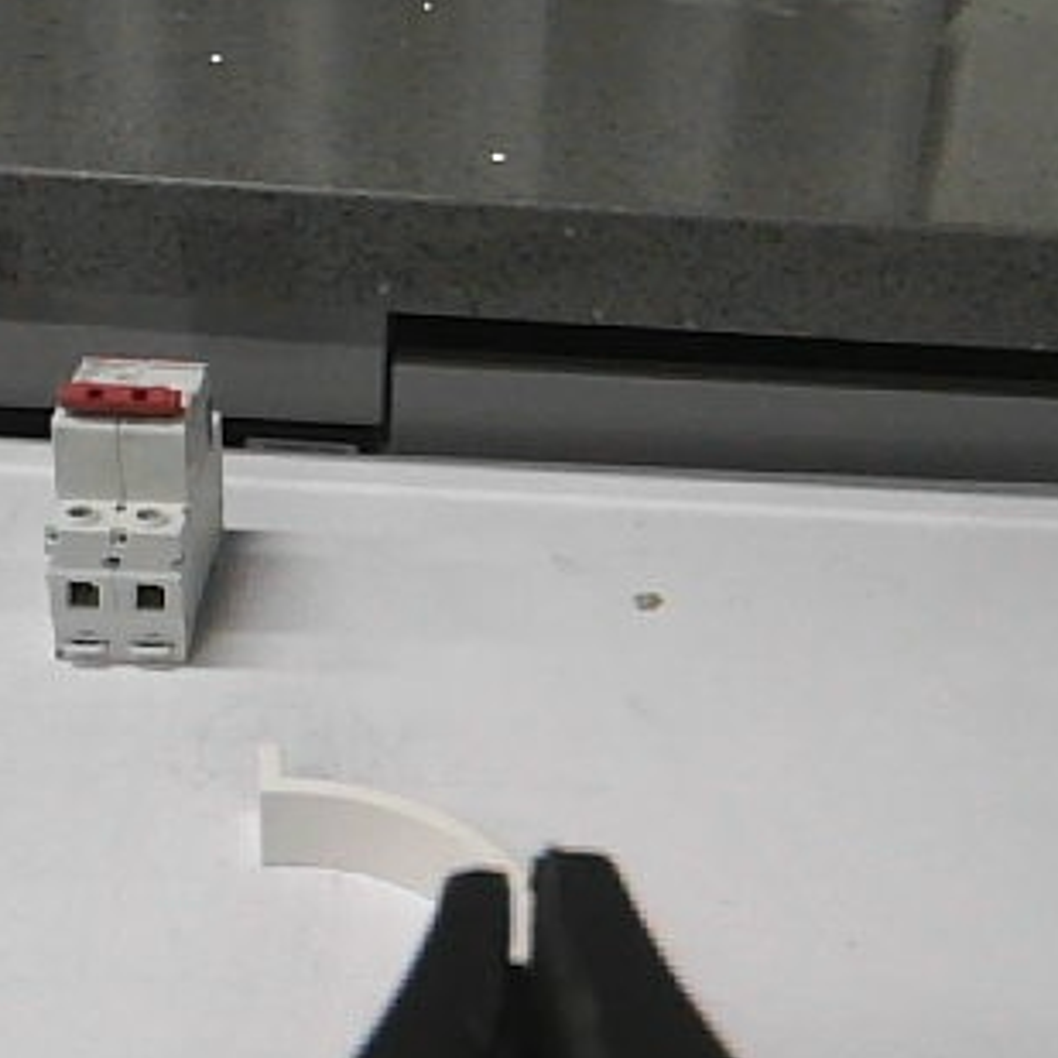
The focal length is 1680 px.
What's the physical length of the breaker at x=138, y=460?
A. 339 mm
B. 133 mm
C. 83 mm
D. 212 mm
C
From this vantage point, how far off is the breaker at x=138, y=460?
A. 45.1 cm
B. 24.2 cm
A
